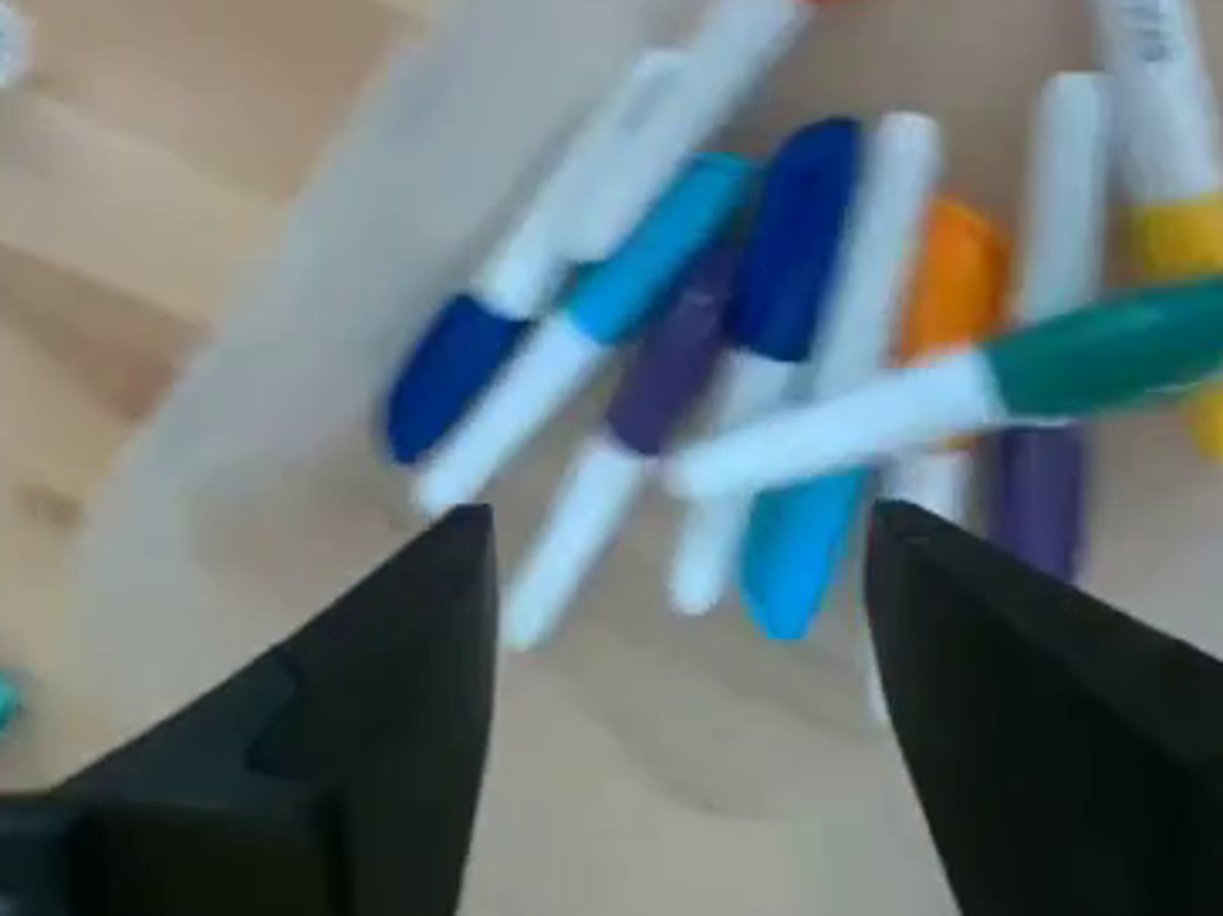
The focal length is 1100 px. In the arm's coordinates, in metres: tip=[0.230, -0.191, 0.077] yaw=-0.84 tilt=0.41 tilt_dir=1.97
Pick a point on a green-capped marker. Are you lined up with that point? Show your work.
Green-capped marker: at (1140, 346)
Spot straight below the gripper: (828, 409)
Offset right in the picture ≈ 0.042 m
Offset up in the picture ≈ 0.014 m
Picture right, in the arm's axes = (cos(yaw), sin(yaw)) = (cos(-0.84), sin(-0.84)) = (0.667, -0.745)
Picture up, in the arm's axes = (-sin(yaw), cos(yaw)) = (0.745, 0.667)
Move = offset right * picture right + offset up * picture up = 0.042 * (0.667, -0.745) + 0.014 * (0.745, 0.667) = (0.038, -0.022) m
Goal = tip + move = (0.230, -0.191) + (0.038, -0.022) = (0.268, -0.213) m
Distance to move = sqrt(0.038^2 + (-0.022)^2) = 0.044 m
Lined up (within 0.02 m)? 0.044 >= 0.02, so no
